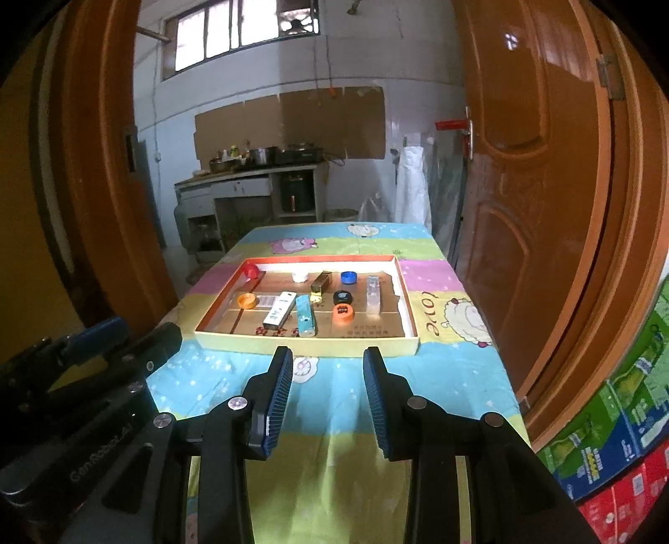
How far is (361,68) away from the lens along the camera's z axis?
158.5 cm

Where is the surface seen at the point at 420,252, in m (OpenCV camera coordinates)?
(0.210, -0.080, 0.572)

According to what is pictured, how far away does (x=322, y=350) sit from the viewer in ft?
1.013

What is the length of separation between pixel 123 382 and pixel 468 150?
4.181ft

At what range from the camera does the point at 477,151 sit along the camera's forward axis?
84.1 centimetres

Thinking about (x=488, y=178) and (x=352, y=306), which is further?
(x=488, y=178)

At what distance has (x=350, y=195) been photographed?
7.148 feet

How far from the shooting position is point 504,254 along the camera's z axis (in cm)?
68.6

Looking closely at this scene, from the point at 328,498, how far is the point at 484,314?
0.910 meters

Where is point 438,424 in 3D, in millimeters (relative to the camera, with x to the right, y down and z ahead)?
(33, 41, 65)

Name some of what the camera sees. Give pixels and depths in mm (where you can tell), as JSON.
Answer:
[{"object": "clear box", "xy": [374, 293]}, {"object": "orange cap", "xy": [342, 314], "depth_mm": 369}, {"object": "gold box", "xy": [321, 283], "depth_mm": 425}, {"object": "teal box", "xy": [305, 316], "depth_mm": 368}, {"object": "shallow cardboard tray", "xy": [310, 346], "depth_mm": 307}, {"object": "white box", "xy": [277, 310], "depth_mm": 383}]

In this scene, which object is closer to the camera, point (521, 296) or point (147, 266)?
point (147, 266)

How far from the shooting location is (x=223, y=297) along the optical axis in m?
0.407

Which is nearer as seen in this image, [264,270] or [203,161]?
[264,270]

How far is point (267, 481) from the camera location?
0.182m

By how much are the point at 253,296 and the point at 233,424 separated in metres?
0.360

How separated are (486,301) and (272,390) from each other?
3.174 ft

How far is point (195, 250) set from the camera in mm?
2165
